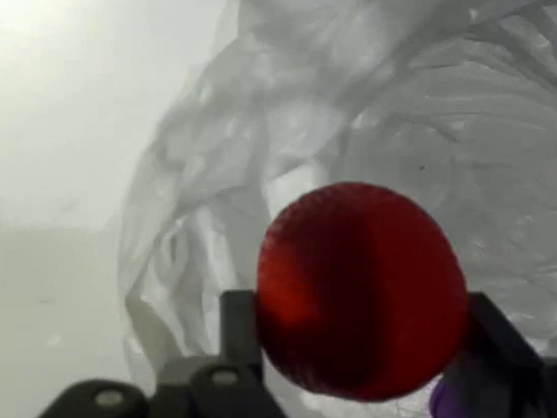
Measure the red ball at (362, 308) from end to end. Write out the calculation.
Actual size ≈ 4.5 cm
Endpoints: (362, 183), (362, 399)
Size in pixels = 399 − 183 = 216 px
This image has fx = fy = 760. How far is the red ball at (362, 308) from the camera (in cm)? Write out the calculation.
Distance = focal length × actual size ÷ size in pixels = 760 × 4.5 ÷ 216 = 15.8 cm
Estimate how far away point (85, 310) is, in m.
0.381
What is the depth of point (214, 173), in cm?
27.5
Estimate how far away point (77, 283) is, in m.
0.376
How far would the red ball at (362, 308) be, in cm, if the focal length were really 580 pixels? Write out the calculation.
Distance = focal length × actual size ÷ size in pixels = 580 × 4.5 ÷ 216 = 12.1 cm
